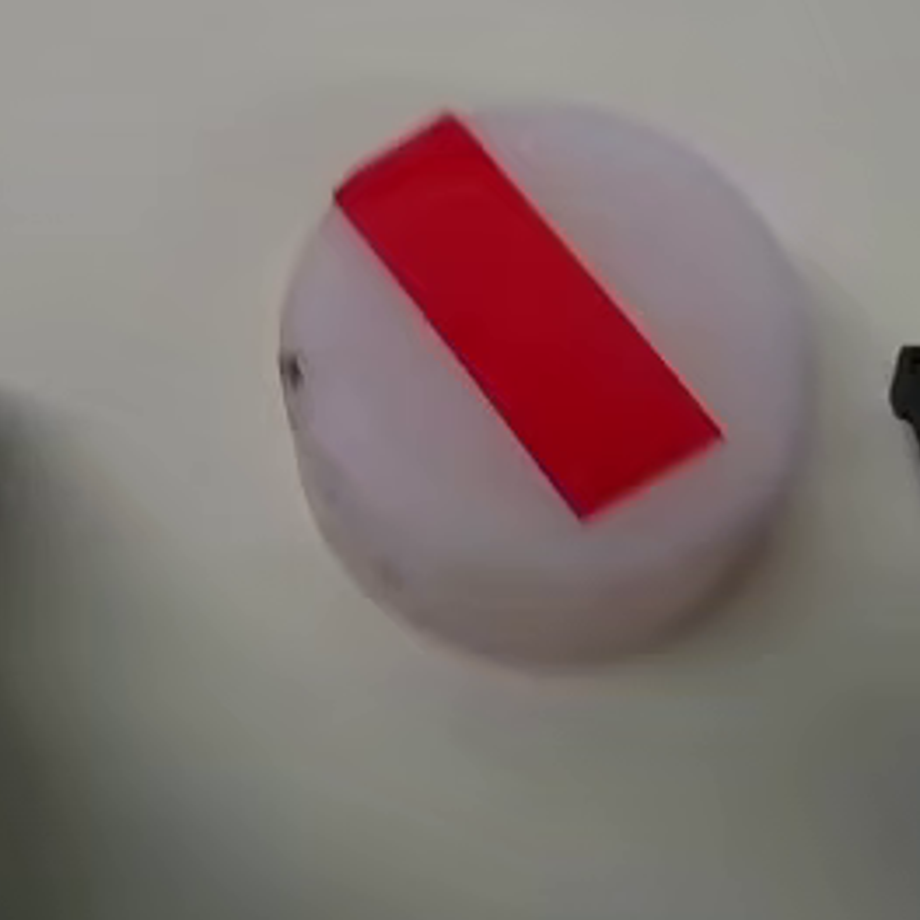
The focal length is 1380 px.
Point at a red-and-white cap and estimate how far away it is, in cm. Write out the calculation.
Location: (543, 369)
Opposite edges: (545, 106), (545, 659)
Size in pixels = 659 - 106 = 553 px
Real size ~ 4.0 cm
Distance = focal length * real size / size in pixels = 1380 * 4.0 / 553 = 10.0 cm
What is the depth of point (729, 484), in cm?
9.1
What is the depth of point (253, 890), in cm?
9.2
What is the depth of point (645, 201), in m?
0.10
